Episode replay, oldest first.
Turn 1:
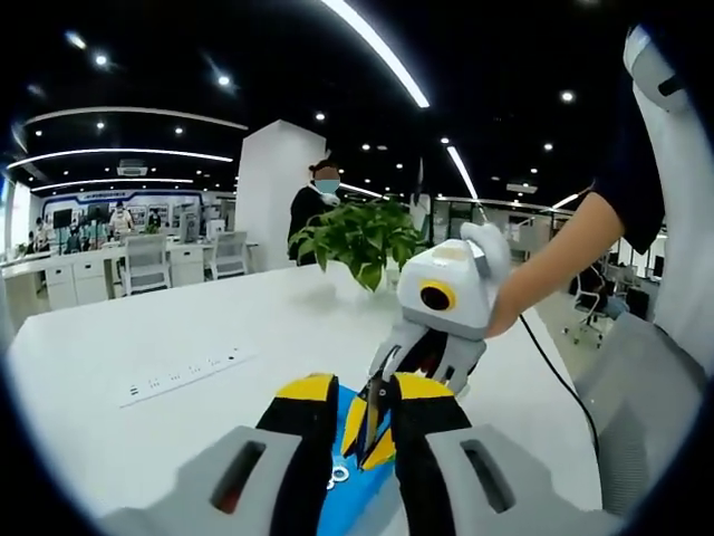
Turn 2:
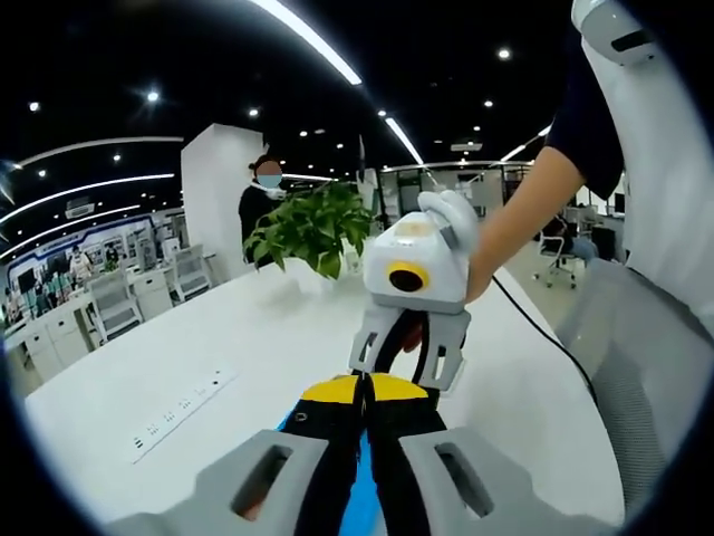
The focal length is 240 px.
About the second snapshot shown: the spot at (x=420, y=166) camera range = 4.97 m
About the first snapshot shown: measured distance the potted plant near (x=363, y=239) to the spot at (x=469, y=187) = 5.47 m
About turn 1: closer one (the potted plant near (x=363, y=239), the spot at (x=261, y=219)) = The potted plant near (x=363, y=239)
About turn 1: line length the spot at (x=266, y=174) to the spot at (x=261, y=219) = 0.62 m
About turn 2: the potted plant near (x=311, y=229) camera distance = 0.61 m
